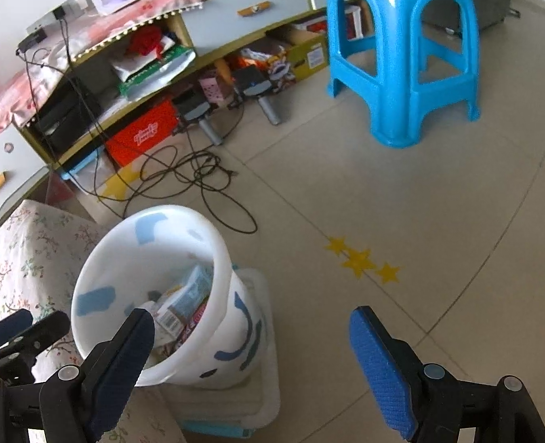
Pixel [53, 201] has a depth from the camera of 422 mm.
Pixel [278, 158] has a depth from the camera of 700 mm.
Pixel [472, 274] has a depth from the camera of 439 mm.
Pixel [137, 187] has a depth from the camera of 759 mm.
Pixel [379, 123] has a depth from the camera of 625 mm.
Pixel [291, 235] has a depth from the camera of 576 mm.
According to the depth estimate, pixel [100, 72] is 693 mm from the camera.
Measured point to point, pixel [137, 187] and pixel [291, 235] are 484 mm apart.
